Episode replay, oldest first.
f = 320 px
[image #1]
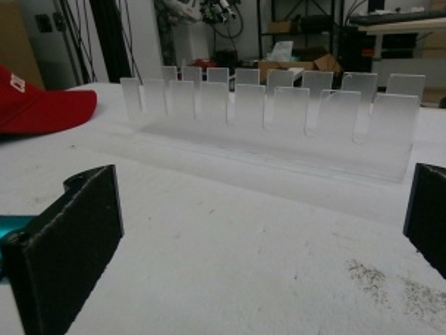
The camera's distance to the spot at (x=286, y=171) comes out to 26.8 centimetres.
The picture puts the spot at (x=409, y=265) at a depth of 16.7 centimetres.
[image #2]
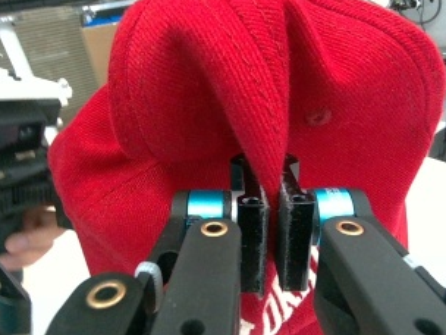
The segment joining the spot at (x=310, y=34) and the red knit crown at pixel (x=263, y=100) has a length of 2.5 centimetres.
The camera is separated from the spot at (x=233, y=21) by 8.3 centimetres.
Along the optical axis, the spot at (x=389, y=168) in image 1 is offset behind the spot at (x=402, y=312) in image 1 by 9.3 centimetres.
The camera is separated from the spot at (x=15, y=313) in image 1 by 16.6 centimetres.
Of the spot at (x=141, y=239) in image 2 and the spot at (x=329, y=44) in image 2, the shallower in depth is the spot at (x=329, y=44) in image 2.
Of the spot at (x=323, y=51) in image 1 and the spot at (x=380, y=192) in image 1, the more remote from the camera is the spot at (x=323, y=51) in image 1.
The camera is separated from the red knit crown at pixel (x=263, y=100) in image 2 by 8.4 centimetres.
